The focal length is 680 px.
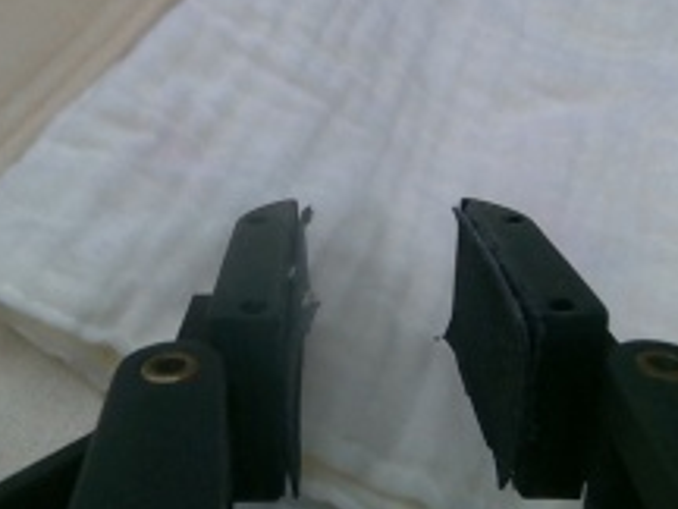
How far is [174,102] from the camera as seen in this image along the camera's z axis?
0.478 ft

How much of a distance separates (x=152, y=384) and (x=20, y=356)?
6.3 cm

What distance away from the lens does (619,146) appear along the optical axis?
168 millimetres

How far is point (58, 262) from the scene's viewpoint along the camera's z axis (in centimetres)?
12.5

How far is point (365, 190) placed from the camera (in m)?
0.147

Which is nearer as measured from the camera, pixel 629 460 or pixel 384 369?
pixel 629 460

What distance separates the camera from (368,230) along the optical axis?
0.143 m

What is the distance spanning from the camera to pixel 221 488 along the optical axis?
0.055 metres

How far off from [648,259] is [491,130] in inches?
1.79

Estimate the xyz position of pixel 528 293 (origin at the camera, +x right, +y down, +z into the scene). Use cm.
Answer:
(2.2, 0.4, 7.9)

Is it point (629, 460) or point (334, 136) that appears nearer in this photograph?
point (629, 460)

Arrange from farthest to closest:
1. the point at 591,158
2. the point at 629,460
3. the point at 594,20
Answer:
1. the point at 594,20
2. the point at 591,158
3. the point at 629,460

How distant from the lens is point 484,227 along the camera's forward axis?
9.6 cm

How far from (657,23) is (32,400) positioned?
0.606 feet

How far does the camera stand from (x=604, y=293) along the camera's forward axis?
0.148 meters

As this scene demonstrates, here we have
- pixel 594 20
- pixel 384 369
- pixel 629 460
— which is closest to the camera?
pixel 629 460

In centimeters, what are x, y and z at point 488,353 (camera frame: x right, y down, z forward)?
(1.9, 1.3, 9.0)

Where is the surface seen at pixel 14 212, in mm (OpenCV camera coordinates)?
(-62, -8, 127)

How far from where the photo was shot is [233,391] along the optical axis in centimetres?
7.4

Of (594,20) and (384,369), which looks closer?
(384,369)

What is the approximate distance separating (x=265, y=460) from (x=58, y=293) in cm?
6.6

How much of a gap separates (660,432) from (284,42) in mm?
125
